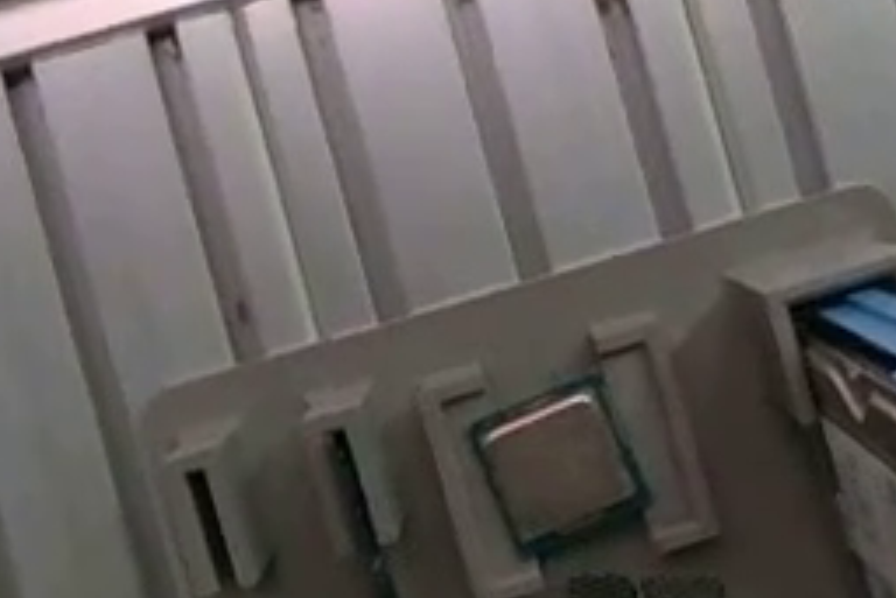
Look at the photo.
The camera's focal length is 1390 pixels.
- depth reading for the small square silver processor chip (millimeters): 355
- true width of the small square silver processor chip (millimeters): 34
